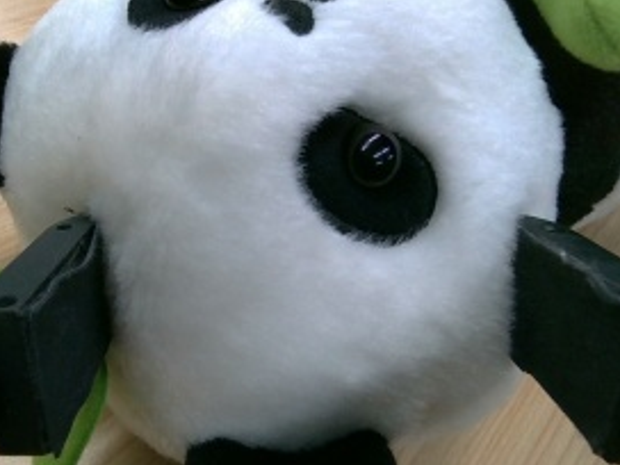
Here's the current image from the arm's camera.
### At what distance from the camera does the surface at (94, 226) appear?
~0.085 meters

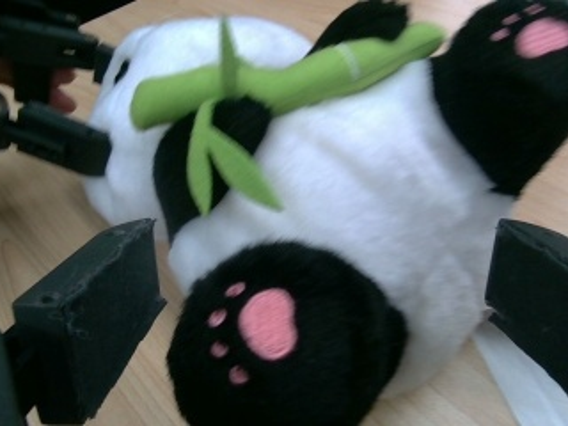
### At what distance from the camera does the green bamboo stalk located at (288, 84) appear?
~0.130 meters

